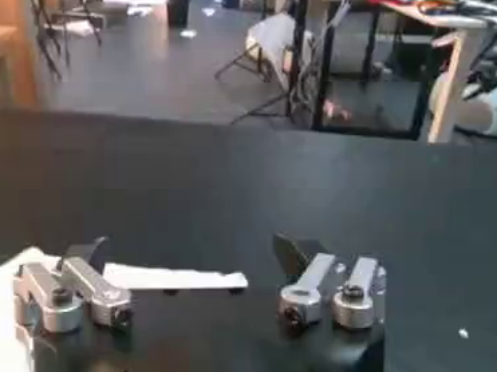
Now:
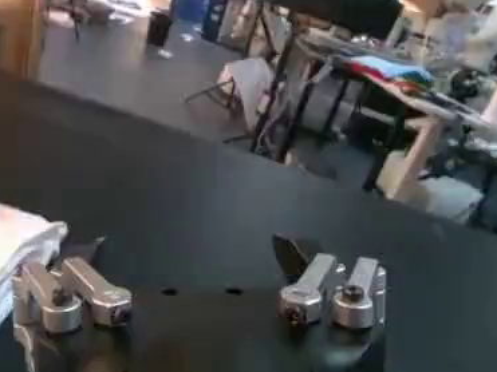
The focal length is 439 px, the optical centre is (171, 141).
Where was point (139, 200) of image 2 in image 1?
[104, 200]
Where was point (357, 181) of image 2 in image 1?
[406, 113]
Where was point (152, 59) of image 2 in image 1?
[176, 43]
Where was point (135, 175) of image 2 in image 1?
[103, 177]
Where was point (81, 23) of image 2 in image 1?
[100, 27]
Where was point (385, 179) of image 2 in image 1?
[434, 105]
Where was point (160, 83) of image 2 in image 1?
[188, 65]
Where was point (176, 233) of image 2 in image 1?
[135, 226]
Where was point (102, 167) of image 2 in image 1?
[70, 177]
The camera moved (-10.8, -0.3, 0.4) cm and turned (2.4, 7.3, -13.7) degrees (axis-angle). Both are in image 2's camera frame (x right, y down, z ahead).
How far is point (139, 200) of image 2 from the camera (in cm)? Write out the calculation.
In image 1: (104, 200)
Lens distortion: small
Corrected for the turn = (104, 200) rotated by (-2.4, -7.3, 13.7) degrees = (30, 196)
Shift in x = 30 - 139 = -109 px
Pixels from centre = 30 - 171 = -141 px
Depth = (focal length * move right - pixels from centre * move ahead) / shift = (439 * (-10.8) - (-141) * 0.4) / (-109) = (-4741.2 - (-56.4)) / (-109) = -4684.8 / (-109) = 43.0 cm
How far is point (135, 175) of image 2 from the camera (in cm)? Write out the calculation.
In image 1: (103, 177)
Lens distortion: small
Corrected for the turn = (103, 177) rotated by (-2.4, -7.3, 13.7) degrees = (35, 172)
Shift in x = 35 - 135 = -100 px
Pixels from centre = 35 - 171 = -136 px
Depth = (focal length * move right - pixels from centre * move ahead) / shift = (439 * (-10.8) - (-136) * 0.4) / (-100) = (-4741.2 - (-54.4)) / (-100) = -4686.8 / (-100) = 46.9 cm
